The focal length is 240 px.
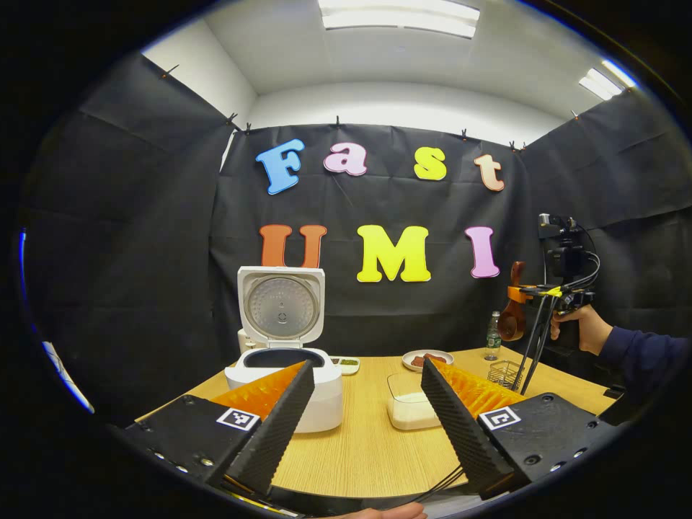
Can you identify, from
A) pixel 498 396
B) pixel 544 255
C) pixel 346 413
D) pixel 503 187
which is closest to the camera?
pixel 498 396

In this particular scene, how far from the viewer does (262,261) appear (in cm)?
101.1

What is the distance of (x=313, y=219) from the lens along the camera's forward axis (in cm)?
105.4

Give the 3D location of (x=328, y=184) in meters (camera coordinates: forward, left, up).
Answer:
(1.073, 0.094, 0.413)

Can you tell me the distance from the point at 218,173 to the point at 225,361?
104.7cm

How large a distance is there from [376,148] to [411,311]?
0.946 metres

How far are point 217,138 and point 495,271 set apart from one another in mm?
1595

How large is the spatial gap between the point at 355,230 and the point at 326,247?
156 millimetres

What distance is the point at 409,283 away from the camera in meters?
0.980

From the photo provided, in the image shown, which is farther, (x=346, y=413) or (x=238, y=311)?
(x=238, y=311)

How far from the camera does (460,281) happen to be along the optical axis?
0.949 meters

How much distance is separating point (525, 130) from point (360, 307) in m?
1.805

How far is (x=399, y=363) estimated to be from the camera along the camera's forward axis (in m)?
0.760

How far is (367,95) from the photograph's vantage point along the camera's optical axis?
49.47 inches

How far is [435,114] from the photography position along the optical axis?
1.145 metres

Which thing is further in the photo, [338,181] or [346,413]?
[338,181]

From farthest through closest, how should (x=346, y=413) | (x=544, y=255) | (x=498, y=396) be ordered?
(x=544, y=255) > (x=346, y=413) > (x=498, y=396)

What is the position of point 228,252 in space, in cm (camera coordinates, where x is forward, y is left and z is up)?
(98.6, 55.5, 3.8)

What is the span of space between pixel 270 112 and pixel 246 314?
1500mm

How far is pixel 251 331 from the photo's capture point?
0.567m

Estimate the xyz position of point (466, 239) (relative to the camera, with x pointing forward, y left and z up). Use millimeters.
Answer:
(974, -561, 109)

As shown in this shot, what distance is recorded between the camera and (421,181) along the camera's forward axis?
103.6 centimetres
